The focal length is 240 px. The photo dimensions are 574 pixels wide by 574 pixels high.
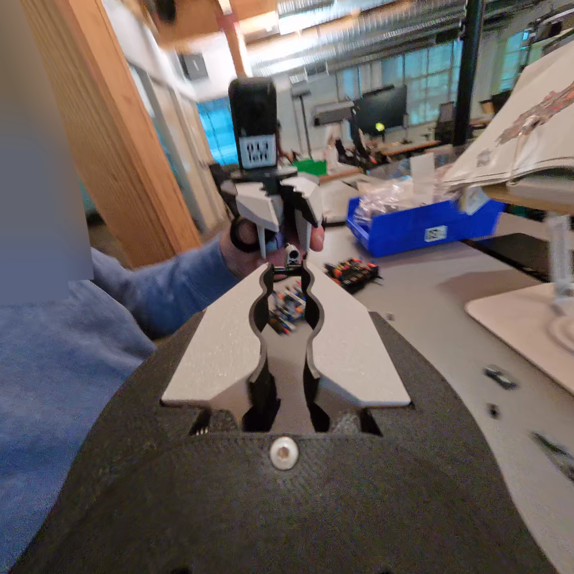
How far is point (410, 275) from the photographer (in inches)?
18.64

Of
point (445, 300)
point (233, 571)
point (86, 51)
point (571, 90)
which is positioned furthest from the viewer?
point (86, 51)

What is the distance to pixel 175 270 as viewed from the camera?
14.10 inches

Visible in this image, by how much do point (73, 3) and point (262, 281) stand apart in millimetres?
793

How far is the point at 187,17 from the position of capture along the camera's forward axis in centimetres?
382.8

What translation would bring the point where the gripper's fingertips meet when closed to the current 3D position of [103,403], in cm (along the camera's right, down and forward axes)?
(-18.0, 12.9, 8.4)

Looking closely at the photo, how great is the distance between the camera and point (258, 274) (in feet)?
0.387

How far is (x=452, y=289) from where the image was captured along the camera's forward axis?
0.408m

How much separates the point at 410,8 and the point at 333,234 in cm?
628.3

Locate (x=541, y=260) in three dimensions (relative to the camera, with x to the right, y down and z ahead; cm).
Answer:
(44.3, -4.6, 42.0)

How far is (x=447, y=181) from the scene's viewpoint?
387 mm

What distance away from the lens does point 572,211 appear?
0.754 feet

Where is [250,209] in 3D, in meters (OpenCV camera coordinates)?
(-0.027, -0.058, 0.179)

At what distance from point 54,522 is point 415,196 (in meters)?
0.595

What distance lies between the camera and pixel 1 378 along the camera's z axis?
0.182 metres

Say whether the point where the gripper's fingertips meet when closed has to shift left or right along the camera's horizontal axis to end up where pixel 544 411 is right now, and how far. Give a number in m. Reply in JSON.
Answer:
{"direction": "right", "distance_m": 0.241}

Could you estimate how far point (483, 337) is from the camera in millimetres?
311

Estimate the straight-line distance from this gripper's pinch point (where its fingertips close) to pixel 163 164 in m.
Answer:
0.753

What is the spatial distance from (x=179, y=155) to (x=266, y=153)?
4660 millimetres

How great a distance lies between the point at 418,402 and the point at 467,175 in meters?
0.412

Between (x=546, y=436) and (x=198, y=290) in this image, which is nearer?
(x=546, y=436)

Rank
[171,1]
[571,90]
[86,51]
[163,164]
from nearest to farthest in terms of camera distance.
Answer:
[571,90]
[86,51]
[163,164]
[171,1]

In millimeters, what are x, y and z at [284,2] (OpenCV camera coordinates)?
(-35, -3926, 3327)

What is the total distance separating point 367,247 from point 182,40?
18.357ft

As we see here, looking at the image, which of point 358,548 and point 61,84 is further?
point 61,84

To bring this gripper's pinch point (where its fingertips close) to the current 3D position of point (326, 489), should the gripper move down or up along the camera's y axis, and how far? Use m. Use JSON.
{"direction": "down", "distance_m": 0.052}

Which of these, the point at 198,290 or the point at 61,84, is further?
the point at 61,84
